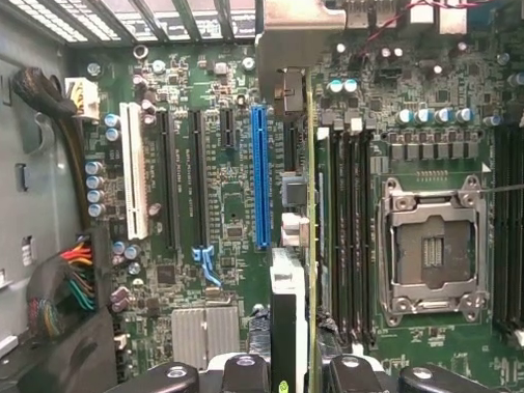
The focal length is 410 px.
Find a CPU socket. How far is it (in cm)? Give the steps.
Position in the image: (432, 231)
Opposite edges: (430, 191), (433, 312)
Size in the image = sqrt((433 - 430)^2 + (312 - 191)^2) = 121 px
Actual size ≈ 8.4 cm
Depth = focal length * actual size / size in the image = 410 * 8.4 / 121 = 28.5 cm
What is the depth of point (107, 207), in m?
0.269
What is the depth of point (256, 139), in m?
0.262
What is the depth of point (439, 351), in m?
0.288
